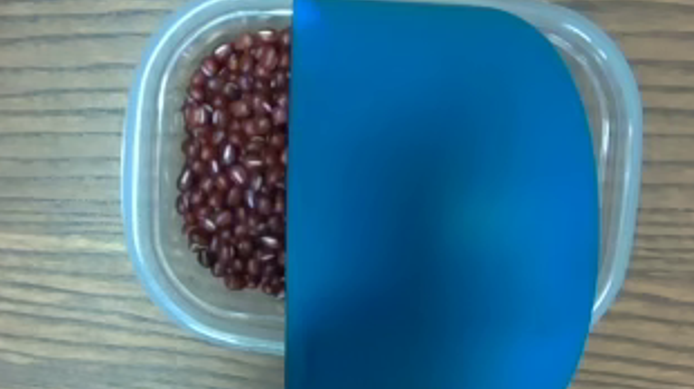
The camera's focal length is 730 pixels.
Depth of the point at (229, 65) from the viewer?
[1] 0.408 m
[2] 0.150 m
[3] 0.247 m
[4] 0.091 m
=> 3
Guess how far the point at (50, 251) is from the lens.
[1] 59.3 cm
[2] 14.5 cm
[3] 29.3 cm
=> 3
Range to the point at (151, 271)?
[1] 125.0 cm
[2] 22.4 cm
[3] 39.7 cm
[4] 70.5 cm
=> 2
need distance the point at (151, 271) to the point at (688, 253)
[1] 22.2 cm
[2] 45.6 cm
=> 1
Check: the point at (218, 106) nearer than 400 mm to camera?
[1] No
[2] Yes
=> 2
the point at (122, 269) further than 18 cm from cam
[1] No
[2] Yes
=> 2
